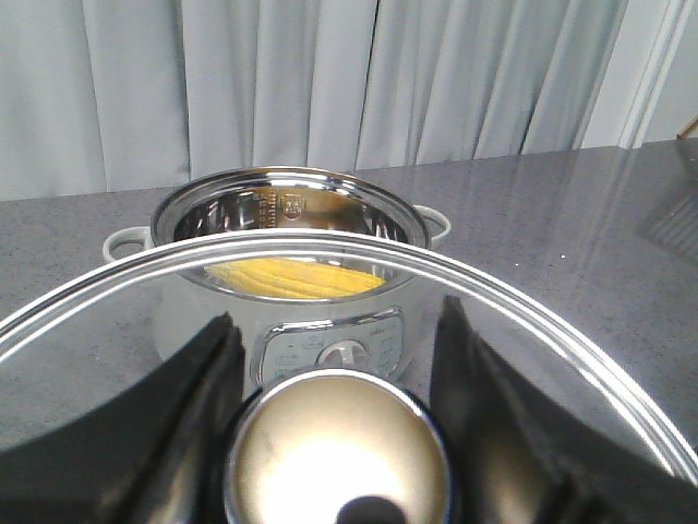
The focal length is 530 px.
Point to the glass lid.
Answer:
(568, 359)

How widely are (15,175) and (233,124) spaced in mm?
293

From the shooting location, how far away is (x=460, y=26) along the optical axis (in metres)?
0.879

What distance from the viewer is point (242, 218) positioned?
21.15 inches

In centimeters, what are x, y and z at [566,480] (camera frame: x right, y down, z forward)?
(2.7, 3.0, 6.8)

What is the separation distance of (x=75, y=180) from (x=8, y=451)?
0.762 meters

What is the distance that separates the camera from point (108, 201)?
2.433ft

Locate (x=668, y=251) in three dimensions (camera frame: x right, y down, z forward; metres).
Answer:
(0.462, 0.020, 0.783)

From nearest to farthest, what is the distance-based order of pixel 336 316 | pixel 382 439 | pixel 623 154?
pixel 382 439
pixel 336 316
pixel 623 154

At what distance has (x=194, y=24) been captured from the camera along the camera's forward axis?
27.34 inches

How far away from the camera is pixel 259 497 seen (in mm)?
88

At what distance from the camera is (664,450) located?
6.42 inches

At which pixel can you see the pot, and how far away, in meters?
(286,176), 0.558 meters

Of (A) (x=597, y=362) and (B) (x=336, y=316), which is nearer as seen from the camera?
(A) (x=597, y=362)

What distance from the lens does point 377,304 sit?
1.284 feet

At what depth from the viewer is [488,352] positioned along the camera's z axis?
0.103 meters

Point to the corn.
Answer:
[295, 278]

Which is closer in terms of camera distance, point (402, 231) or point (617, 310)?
point (402, 231)

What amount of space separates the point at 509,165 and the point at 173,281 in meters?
0.800

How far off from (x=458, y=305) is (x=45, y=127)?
0.723 m
